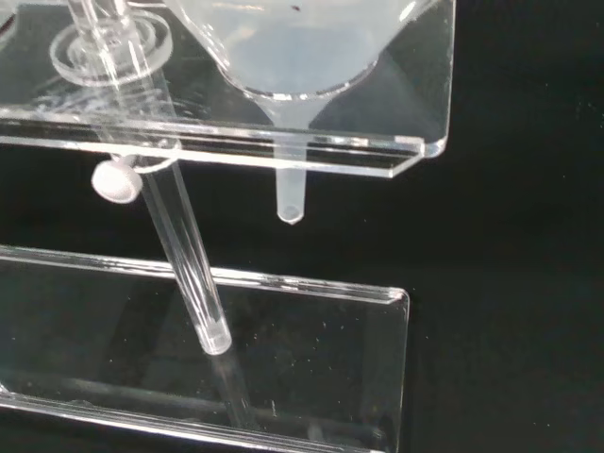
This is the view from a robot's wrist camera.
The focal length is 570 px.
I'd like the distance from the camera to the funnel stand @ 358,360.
Estimated at 30.0 centimetres.
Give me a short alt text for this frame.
Labware in a clear acrylic stand
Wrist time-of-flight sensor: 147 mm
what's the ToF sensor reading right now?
147 mm
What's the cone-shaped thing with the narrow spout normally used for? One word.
Pouring
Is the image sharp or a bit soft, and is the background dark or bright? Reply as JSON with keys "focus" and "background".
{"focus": "a bit soft", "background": "dark"}
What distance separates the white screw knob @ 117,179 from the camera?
17.7 centimetres, roughly.
